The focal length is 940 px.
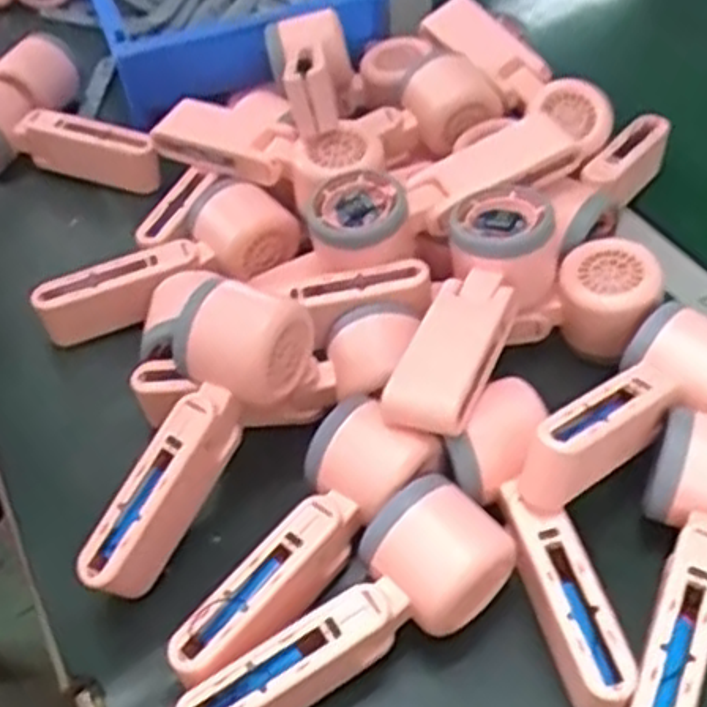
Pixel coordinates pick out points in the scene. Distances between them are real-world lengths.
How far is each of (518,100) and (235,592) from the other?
1.295 ft

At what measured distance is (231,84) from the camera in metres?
0.743

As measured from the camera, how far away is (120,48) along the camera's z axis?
657mm

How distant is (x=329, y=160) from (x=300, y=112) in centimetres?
3.7

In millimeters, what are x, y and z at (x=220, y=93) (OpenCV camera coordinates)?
(-105, -205, 731)

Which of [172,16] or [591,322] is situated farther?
[172,16]

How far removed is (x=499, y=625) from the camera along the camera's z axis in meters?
0.461

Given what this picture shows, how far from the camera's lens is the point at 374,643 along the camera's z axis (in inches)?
16.86

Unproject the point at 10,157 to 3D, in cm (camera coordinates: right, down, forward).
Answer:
(-25.0, -14.3, 67.2)

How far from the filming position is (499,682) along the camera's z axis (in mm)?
445

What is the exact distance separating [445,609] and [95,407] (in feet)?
1.269

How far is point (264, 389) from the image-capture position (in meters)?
0.469

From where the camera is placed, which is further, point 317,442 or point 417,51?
point 417,51

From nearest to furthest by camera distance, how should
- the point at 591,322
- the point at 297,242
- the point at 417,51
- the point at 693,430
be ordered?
the point at 693,430
the point at 591,322
the point at 297,242
the point at 417,51

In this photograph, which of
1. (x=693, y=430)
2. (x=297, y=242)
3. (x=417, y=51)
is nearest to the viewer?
(x=693, y=430)

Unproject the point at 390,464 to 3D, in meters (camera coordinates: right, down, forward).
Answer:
(0.018, 0.055, 0.468)

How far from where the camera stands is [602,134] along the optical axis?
623 mm

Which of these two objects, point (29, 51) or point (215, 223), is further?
point (29, 51)

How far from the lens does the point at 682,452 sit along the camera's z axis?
0.454 m

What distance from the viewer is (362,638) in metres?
0.417

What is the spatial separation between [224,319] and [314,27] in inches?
10.23

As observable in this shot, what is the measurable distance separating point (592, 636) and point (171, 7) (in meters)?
0.546

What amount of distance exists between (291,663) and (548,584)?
0.392ft
